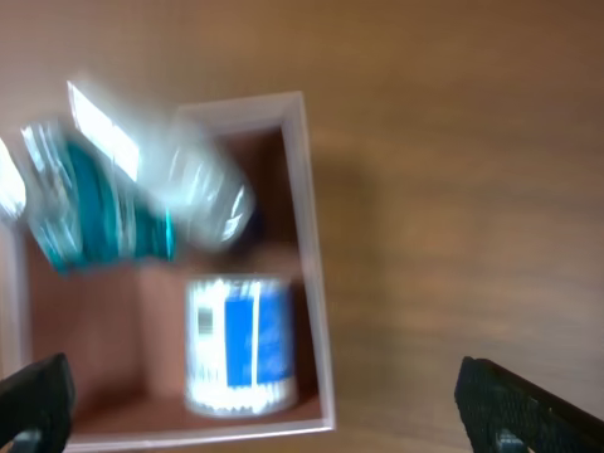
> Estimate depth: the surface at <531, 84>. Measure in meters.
0.333 meters
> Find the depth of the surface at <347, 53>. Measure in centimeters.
33.6 centimeters
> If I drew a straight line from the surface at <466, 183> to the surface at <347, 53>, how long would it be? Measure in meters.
0.141 meters
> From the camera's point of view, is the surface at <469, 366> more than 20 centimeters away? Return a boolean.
false
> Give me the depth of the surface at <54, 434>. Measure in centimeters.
8.3 centimeters
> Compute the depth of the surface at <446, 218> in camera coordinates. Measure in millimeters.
327 millimeters
